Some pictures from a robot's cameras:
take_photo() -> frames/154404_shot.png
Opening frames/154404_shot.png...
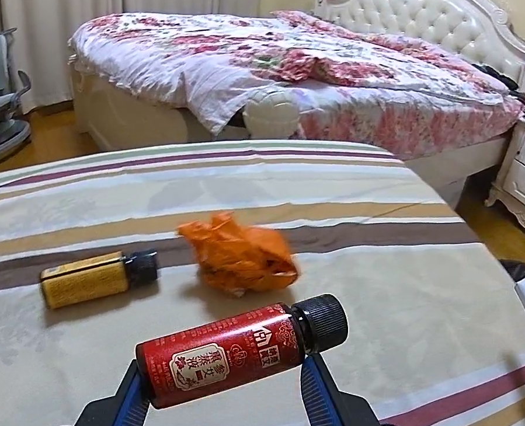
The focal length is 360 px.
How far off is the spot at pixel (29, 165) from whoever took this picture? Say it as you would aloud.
One hundred sixty-nine centimetres.

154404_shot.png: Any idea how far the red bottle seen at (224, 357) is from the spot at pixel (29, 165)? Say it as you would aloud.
Two hundred six centimetres.

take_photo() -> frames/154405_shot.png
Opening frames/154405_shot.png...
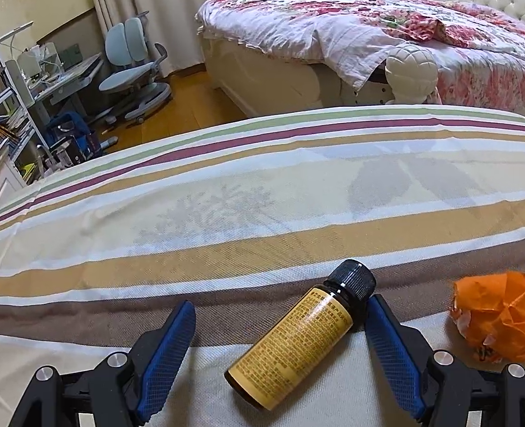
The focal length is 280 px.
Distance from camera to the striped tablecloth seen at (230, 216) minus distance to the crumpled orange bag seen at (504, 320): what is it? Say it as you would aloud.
Eleven centimetres.

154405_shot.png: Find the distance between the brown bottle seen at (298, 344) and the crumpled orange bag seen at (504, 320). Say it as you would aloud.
Eight centimetres.

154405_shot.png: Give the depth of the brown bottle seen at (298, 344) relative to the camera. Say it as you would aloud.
Nine centimetres.

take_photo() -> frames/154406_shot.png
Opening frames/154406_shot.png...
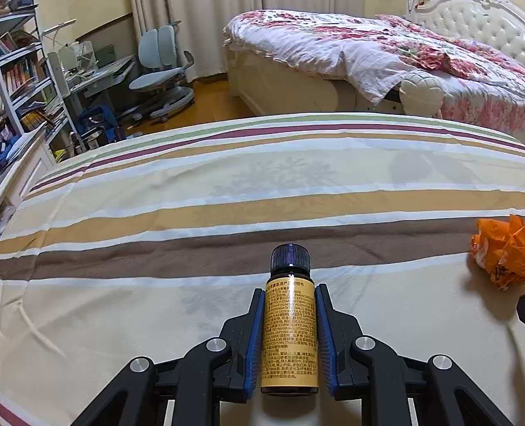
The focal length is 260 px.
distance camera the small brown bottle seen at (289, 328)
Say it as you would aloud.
Nine centimetres.

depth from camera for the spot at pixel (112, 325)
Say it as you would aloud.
Twelve centimetres.

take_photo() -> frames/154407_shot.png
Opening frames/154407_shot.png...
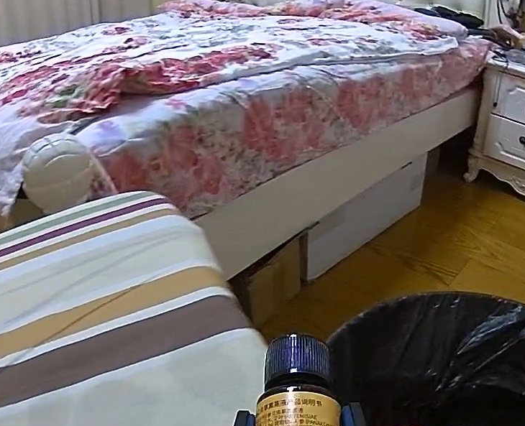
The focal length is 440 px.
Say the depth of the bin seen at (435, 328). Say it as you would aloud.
Thirty-three centimetres.

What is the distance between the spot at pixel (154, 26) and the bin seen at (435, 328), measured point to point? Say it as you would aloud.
Two hundred eleven centimetres.

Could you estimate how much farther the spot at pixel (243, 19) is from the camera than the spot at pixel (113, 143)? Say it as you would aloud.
One hundred twenty-two centimetres.

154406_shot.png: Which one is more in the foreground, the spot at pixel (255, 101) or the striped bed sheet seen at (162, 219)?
The striped bed sheet seen at (162, 219).

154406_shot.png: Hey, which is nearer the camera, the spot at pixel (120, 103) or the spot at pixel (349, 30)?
The spot at pixel (349, 30).

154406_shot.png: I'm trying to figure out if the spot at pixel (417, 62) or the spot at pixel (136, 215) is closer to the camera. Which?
The spot at pixel (136, 215).

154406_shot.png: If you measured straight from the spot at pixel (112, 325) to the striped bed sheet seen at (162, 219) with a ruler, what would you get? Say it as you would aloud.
Eight centimetres.

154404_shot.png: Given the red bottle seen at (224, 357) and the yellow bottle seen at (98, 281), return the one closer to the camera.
The red bottle.

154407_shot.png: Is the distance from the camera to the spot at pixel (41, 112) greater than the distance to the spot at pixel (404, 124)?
No.

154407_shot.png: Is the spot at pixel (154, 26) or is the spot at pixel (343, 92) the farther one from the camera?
The spot at pixel (154, 26).

